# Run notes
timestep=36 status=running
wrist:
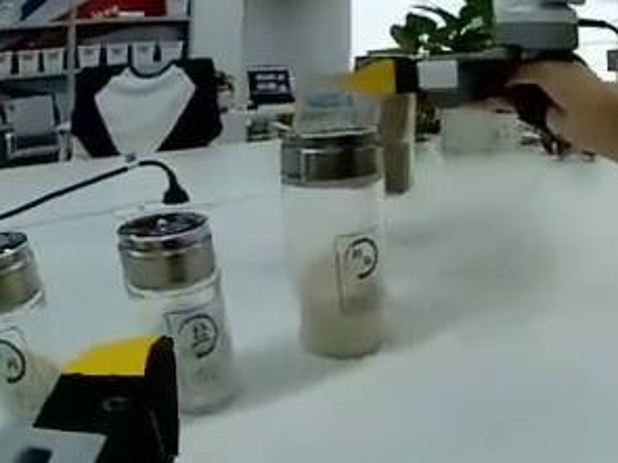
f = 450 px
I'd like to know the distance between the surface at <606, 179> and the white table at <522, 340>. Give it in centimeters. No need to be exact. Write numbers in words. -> fifty-one centimetres
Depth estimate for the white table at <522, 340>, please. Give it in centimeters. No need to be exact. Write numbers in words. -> twenty-three centimetres
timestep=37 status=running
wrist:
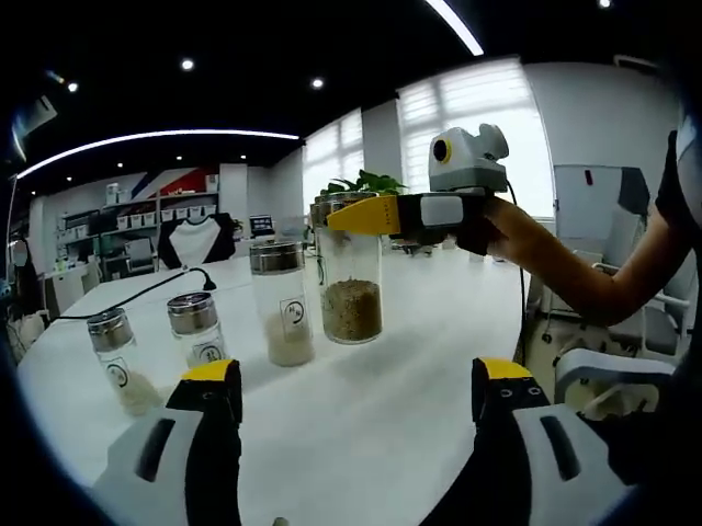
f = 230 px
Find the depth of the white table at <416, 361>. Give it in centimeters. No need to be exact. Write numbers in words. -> twenty-one centimetres
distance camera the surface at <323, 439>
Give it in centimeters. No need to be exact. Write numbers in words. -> twelve centimetres
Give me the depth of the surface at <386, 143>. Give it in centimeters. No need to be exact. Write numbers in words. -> two hundred seventy centimetres
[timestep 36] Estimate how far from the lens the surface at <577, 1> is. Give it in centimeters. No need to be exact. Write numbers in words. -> twenty-four centimetres
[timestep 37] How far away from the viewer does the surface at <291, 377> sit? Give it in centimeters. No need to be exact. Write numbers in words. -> twenty centimetres
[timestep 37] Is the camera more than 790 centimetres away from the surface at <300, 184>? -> no
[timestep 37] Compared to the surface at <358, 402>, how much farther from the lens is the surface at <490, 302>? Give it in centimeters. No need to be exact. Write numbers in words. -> nineteen centimetres
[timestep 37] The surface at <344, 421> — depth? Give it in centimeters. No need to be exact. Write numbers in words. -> fourteen centimetres
